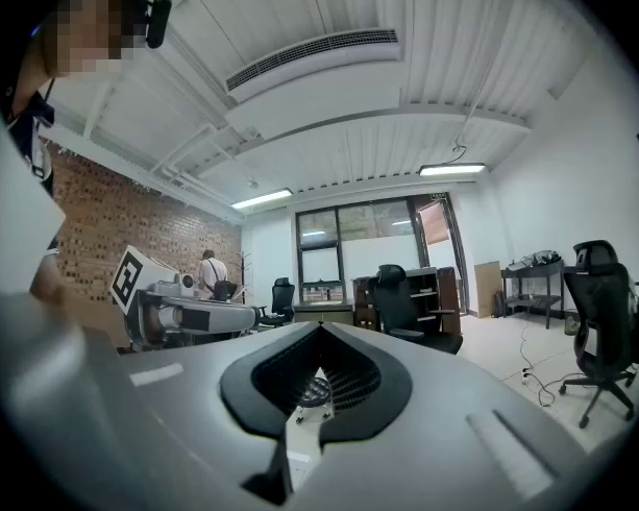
Query: From the viewpoint of this shot, is the point at <318, 306> under 3 ft away?
Result: no
Query: I need to know: is the point at <275, 110> nearer the camera than the point at <346, 131> is?
Result: yes
Query: Depth to the point at <189, 250>, please. (Unit: feet)
Result: 7.6 ft
